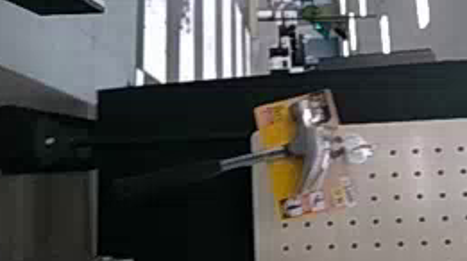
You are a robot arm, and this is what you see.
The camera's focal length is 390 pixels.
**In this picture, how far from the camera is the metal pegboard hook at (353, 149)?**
19.9in

